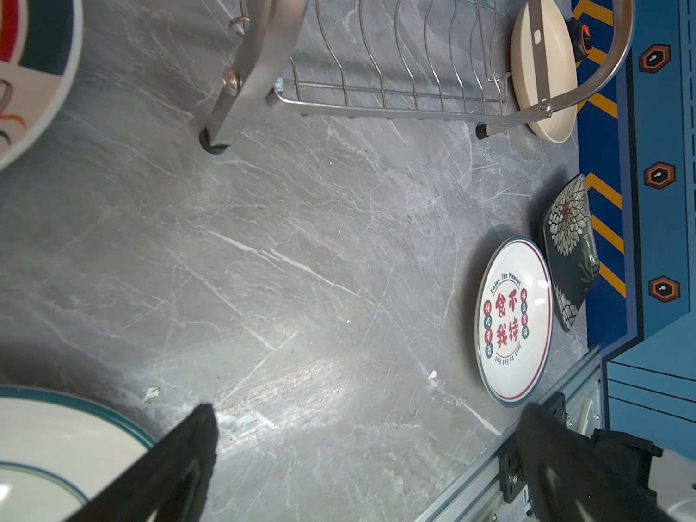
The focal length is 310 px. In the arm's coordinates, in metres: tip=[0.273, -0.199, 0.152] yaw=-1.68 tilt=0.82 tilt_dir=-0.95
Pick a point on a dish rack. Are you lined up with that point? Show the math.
Dish rack: pixel (423, 65)
Going straight down, the gripper lands at: (230, 337)
Offset right in the picture ~ 0.182 m
Offset up in the picture ~ 0.235 m
Picture right, in the arm's axes = (cos(yaw), sin(yaw)) = (cos(-1.68), sin(-1.68)) = (-0.109, -0.994)
Picture up, in the arm's axes = (-sin(yaw), cos(yaw)) = (0.994, -0.109)
Move = offset right * picture right + offset up * picture up = 0.182 * (-0.109, -0.994) + 0.235 * (0.994, -0.109) = (0.214, -0.207) m
Target = tip + move = (0.273, -0.199) + (0.214, -0.207) = (0.487, -0.406) m
Distance to move = sqrt(0.214**2 + (-0.207)**2) = 0.298 m
Lined up (within 0.02 m)? 0.298 >= 0.02, so no
